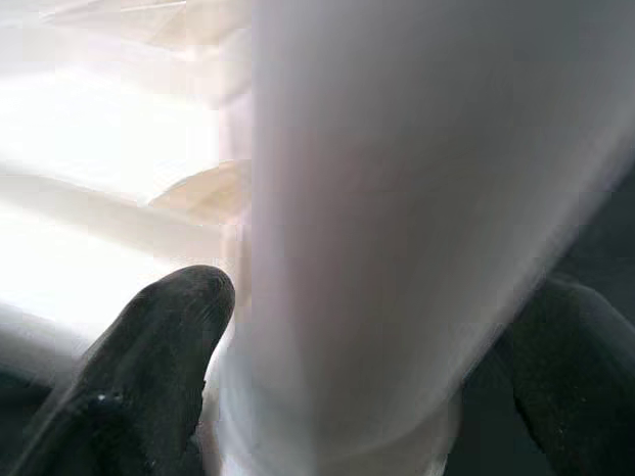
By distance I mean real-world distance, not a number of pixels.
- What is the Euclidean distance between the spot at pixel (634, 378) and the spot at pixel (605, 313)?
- approximately 2.1 centimetres
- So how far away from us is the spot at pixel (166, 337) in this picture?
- approximately 6.8 centimetres
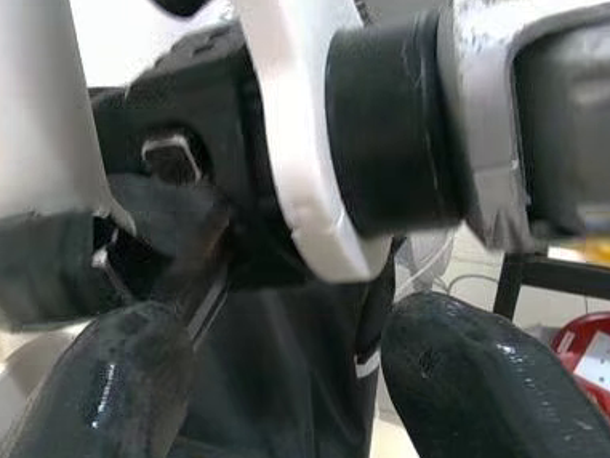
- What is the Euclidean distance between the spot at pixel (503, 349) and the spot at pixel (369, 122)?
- approximately 4.8 centimetres
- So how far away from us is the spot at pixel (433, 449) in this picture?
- approximately 8.3 centimetres
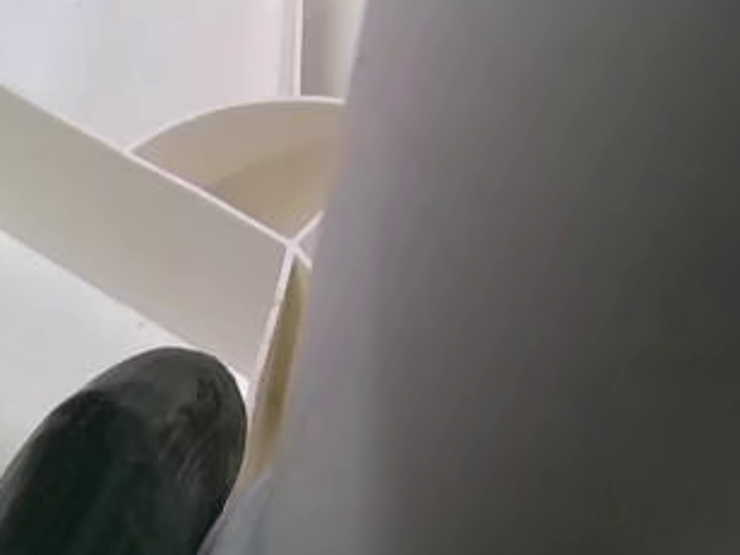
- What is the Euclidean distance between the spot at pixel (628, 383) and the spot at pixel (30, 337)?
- approximately 12.2 centimetres
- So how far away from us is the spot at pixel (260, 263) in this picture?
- approximately 13.9 centimetres
